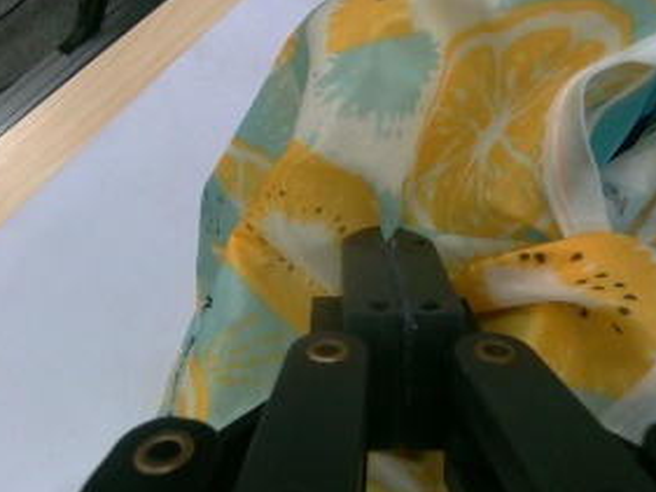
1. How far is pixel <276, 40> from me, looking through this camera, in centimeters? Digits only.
45.2
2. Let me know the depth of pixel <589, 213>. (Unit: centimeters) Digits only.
9.7
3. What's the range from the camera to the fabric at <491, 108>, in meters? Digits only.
0.108
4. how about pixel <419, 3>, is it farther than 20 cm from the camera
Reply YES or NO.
NO.
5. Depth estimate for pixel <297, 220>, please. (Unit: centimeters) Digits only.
11.0
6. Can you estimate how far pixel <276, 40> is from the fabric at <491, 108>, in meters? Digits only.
0.386
